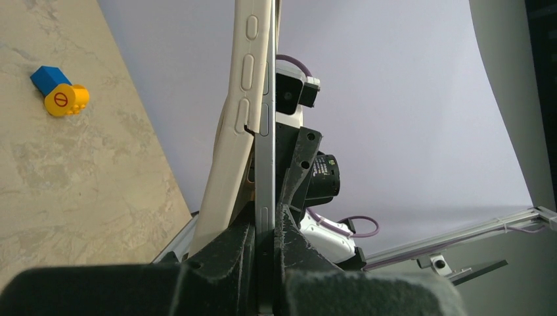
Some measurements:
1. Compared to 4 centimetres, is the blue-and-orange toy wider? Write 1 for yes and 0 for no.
1
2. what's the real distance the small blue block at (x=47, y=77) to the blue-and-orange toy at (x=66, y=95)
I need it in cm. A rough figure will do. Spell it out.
Four centimetres.
